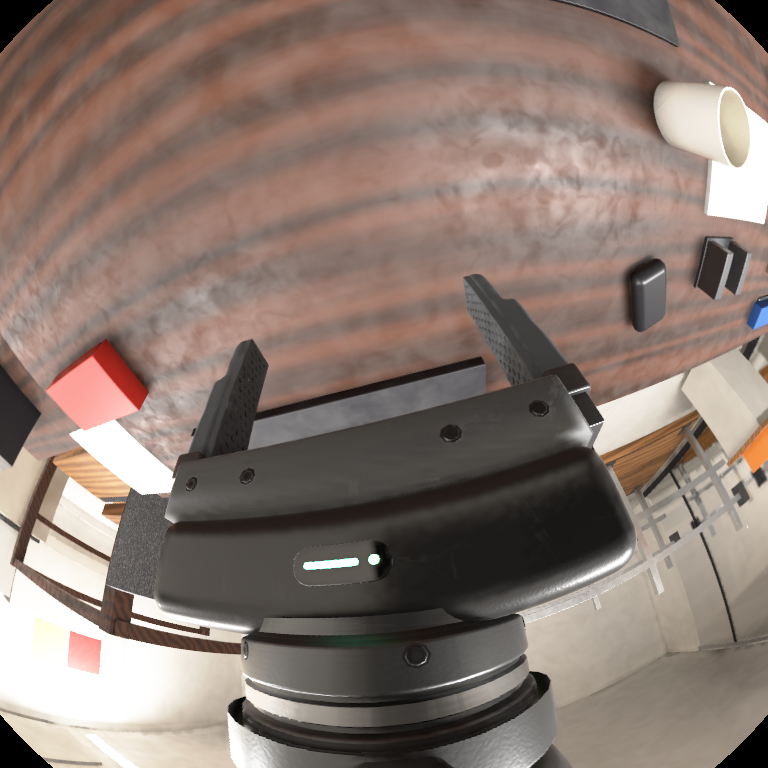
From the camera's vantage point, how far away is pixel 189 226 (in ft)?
0.77

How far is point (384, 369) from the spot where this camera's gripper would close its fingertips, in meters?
0.24

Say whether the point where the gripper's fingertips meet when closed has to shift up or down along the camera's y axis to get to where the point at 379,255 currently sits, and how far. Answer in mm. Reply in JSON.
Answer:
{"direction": "up", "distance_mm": 97}

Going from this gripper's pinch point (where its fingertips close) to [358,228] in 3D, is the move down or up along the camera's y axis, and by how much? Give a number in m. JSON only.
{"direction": "up", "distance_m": 0.117}

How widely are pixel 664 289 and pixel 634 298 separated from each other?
59 millimetres

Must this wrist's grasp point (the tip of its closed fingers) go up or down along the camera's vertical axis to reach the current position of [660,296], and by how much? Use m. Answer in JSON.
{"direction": "up", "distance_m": 0.096}

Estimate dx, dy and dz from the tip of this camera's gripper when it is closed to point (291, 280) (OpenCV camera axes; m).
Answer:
(-0.082, -0.076, 0.144)

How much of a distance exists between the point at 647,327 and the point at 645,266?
4.03 inches

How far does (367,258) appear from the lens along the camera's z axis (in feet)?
0.94

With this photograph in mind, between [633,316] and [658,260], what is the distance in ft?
0.32

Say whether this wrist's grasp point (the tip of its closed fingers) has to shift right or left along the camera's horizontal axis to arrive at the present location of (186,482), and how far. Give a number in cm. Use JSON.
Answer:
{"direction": "left", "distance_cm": 4.3}

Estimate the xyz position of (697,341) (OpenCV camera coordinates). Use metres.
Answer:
(0.690, -0.094, 0.413)

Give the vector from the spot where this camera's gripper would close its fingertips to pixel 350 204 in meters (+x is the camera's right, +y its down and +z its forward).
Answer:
(-0.018, -0.134, 0.097)

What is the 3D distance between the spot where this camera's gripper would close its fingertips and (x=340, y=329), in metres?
0.20

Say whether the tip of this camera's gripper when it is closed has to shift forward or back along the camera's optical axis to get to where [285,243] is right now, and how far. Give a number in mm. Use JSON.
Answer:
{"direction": "forward", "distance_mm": 115}

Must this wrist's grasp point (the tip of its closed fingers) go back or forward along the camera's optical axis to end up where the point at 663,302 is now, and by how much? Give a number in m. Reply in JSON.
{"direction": "forward", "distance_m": 0.158}

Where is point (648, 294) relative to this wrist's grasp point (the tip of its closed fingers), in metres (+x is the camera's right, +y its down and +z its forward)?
(0.381, -0.093, 0.149)

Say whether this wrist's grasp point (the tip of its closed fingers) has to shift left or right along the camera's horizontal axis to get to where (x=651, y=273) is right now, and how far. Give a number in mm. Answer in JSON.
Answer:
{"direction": "right", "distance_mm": 374}

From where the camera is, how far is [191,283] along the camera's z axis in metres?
0.28

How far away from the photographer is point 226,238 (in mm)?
251
